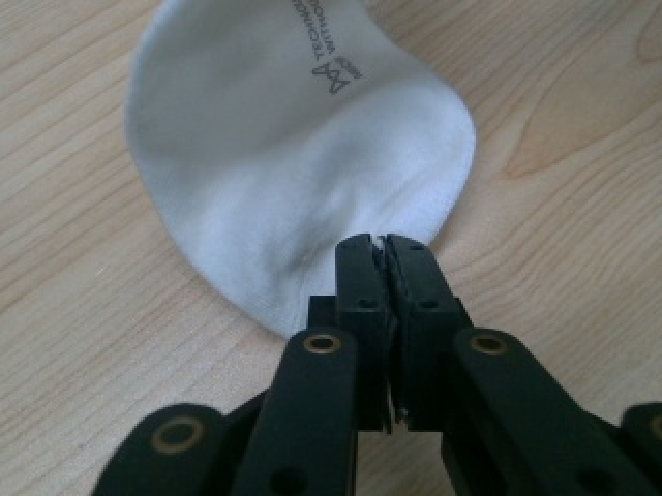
Prompt: does pixel (65, 339) sit further than 60 mm away from the lens
(Y/N)
Response: Y

Prompt: Pixel (230, 246) is how far from the camera?
Response: I'd estimate 100 mm.

Prompt: Along the viewing direction, how far away is pixel (592, 23)?
Response: Somewhere near 136 mm.

Prompt: Does pixel (443, 73) lie farther from the camera than pixel (172, 356)? (Y/N)
Response: Y

Prompt: How far off is pixel (106, 244) from whoever took this picture?
Response: Roughly 125 mm from the viewpoint.

Prompt: Camera-to-pixel (449, 180) range?
Response: Roughly 107 mm.

Prompt: what's the real distance pixel (172, 356) to pixel (65, 339)
Response: Best guess: 30 mm.

